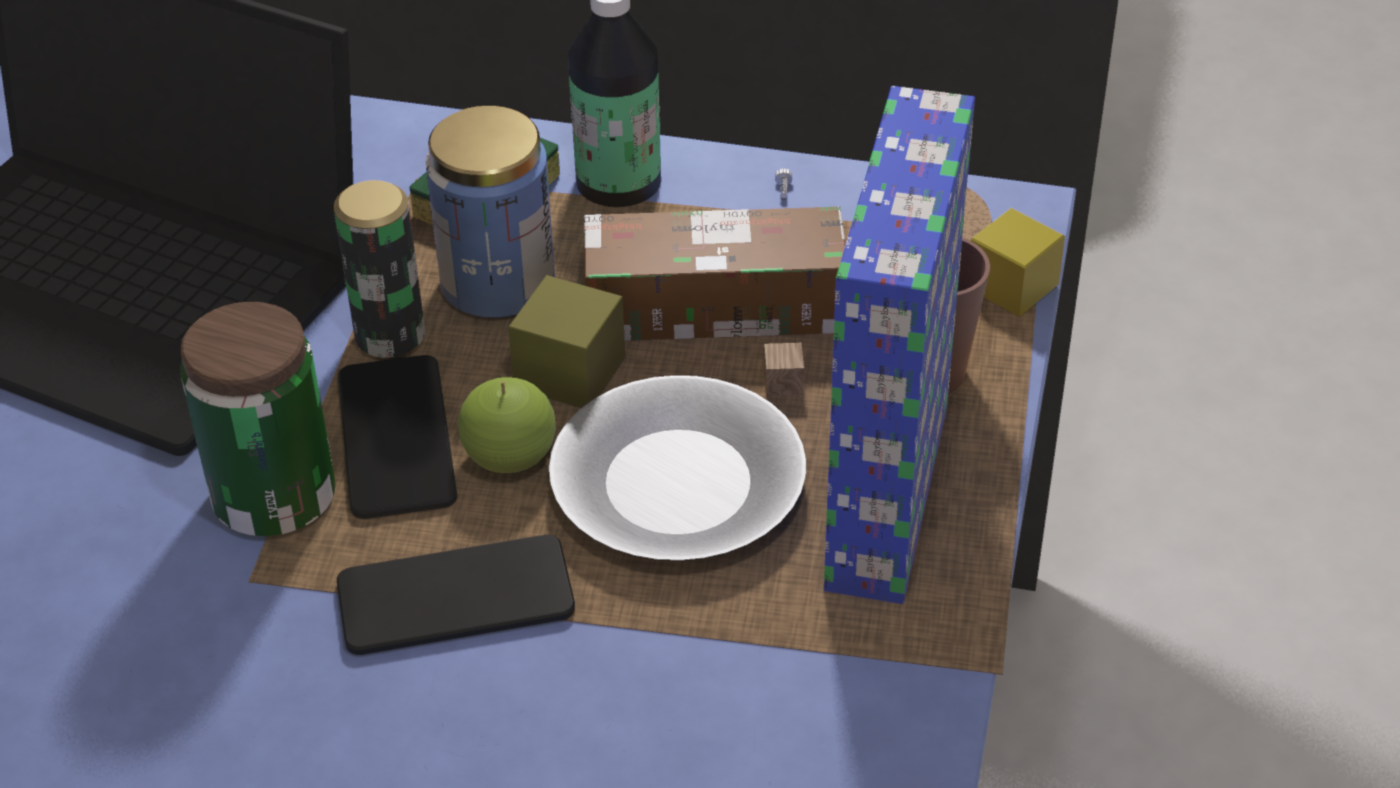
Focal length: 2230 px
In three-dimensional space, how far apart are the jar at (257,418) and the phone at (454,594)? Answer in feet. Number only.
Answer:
0.6
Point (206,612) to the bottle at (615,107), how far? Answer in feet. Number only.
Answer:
1.7
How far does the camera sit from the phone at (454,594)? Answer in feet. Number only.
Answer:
4.9
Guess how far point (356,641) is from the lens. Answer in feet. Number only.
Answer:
4.8
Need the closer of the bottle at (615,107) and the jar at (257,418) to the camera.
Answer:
jar
